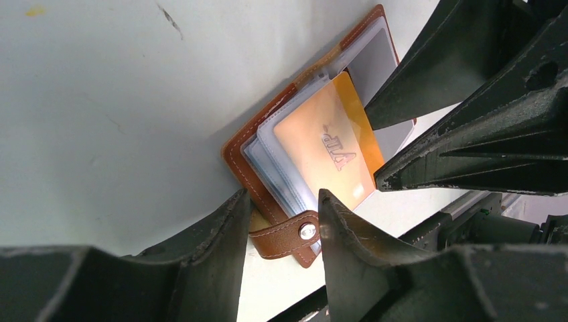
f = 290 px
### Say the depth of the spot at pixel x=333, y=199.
It's 12.5 cm away.

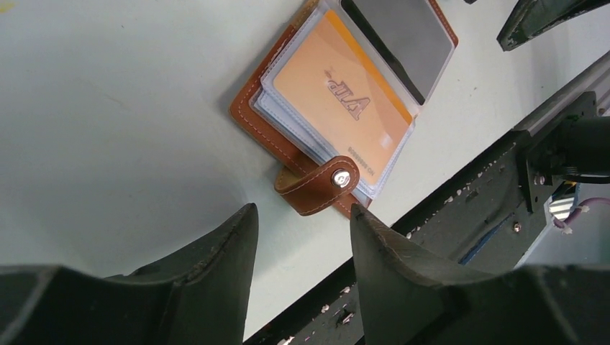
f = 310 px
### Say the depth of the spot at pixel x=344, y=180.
It's 15.3 cm away.

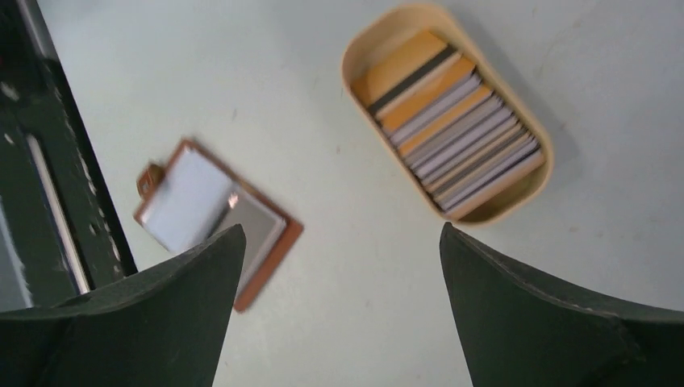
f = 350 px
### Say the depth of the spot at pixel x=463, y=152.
It's 26.6 cm away.

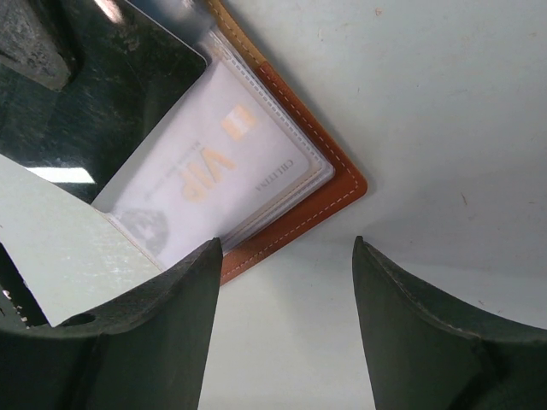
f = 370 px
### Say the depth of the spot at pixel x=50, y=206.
It's 18.1 cm away.

